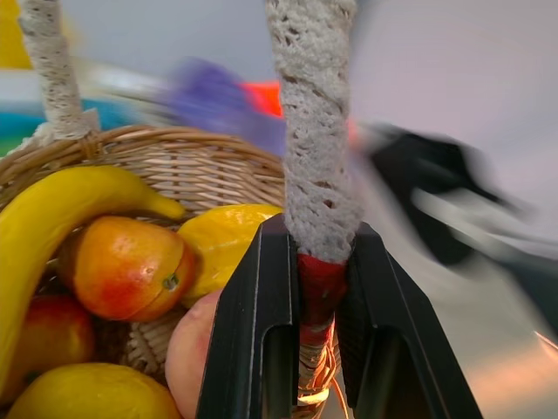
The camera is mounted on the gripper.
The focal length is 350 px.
Q1. Point (44, 195) is how far from the camera (cm)? Return JSON.
A1. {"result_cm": 16.9}

Q2. The red-yellow mango at (127, 266) is how far from the camera (cm)? Return JSON.
A2. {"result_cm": 18.0}

Q3. The yellow lemon-like fruit at (221, 239) is how far from the camera (cm)? Return JSON.
A3. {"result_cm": 21.4}

Q4. The banana at (52, 209) is how far from the camera (cm)? Return JSON.
A4. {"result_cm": 17.0}

Q5. The pink apple at (187, 350) is how far from the camera (cm)? Return JSON.
A5. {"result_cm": 15.0}

Q6. Point (87, 169) is how far from the camera (cm)? Return JSON.
A6. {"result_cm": 18.7}

Q7. how far away is the banana at (52, 209) from point (93, 145)
(Unit: cm) Return JSON.
A7. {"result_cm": 6.6}

Q8. From where this photo was taken, how far away is point (82, 381) (cm)? Return JSON.
A8. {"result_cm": 14.5}

